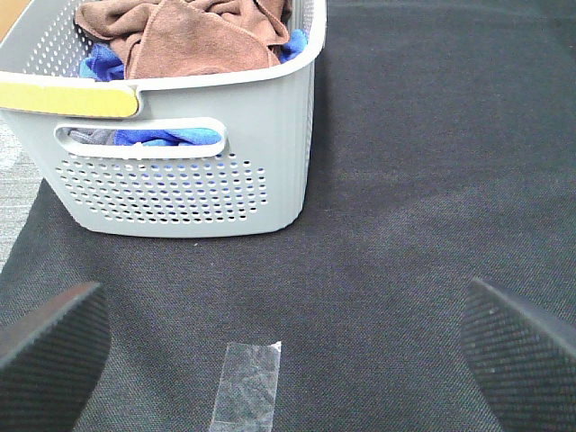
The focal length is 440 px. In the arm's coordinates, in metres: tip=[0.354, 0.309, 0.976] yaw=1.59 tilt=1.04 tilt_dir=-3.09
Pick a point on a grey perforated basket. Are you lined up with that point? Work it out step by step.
Grey perforated basket: at (180, 189)
Going straight down, the gripper lands: below the picture
Offset right in the picture ≈ -0.092 m
Offset up in the picture ≈ 0.181 m
Picture right, in the arm's axes = (cos(yaw), sin(yaw)) = (cos(1.59), sin(1.59)) = (-0.019, 1.000)
Picture up, in the arm's axes = (-sin(yaw), cos(yaw)) = (-1.000, -0.019)
Move = offset right · picture right + offset up · picture up = -0.092 · (-0.019, 1.000) + 0.181 · (-1.000, -0.019) = (-0.179, -0.095) m
Target = tip + move = (0.354, 0.309) + (-0.179, -0.095) = (0.175, 0.214) m
Distance to move = √((-0.179)² + (-0.095)²) = 0.203 m
Lined up (within 0.02 m)? 0.203 ≥ 0.02, so no
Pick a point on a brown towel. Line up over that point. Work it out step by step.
Brown towel: at (180, 36)
Going straight down, the gripper lands: below the picture
Offset right in the picture ≈ -0.110 m
Offset up in the picture ≈ 0.357 m
Picture right, in the arm's axes = (cos(yaw), sin(yaw)) = (cos(1.59), sin(1.59)) = (-0.019, 1.000)
Picture up, in the arm's axes = (-sin(yaw), cos(yaw)) = (-1.000, -0.019)
Move = offset right · picture right + offset up · picture up = -0.110 · (-0.019, 1.000) + 0.357 · (-1.000, -0.019) = (-0.355, -0.117) m
Target = tip + move = (0.354, 0.309) + (-0.355, -0.117) = (-0.001, 0.192) m
Distance to move = √((-0.355)² + (-0.117)²) = 0.374 m
Lined up before moving (within 0.02 m)? 0.374 ≥ 0.02, so no
